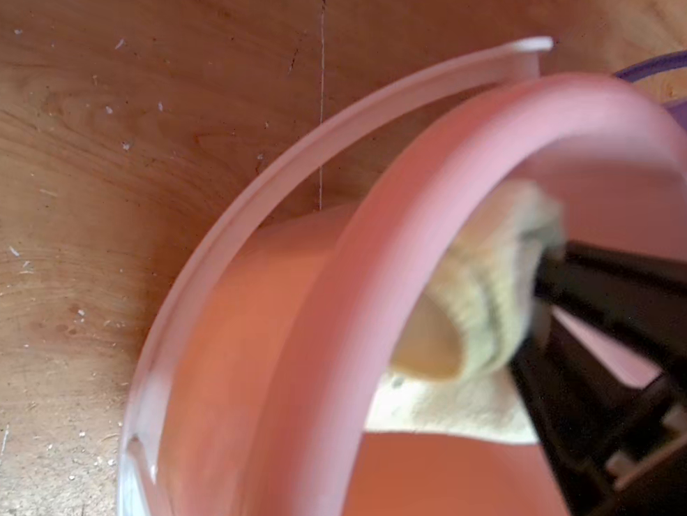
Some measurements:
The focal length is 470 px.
Tell me the distance from the viewpoint to the spot at <357, 423>. A rough figure will do. 7 cm
Give me the depth of the spot at <437, 24>. A rough figure will do. 37 cm
What distance separates the spot at <681, 200> from the camera? A rough figure will do. 16 cm
What is the depth value of the spot at <8, 122>? A rough figure will do. 21 cm
checking depth order, the spot at <111, 31> or the spot at <673, 28> nearer the camera? The spot at <111, 31>
How far back from the lens is the spot at <510, 111>? A rough figure will do. 9 cm
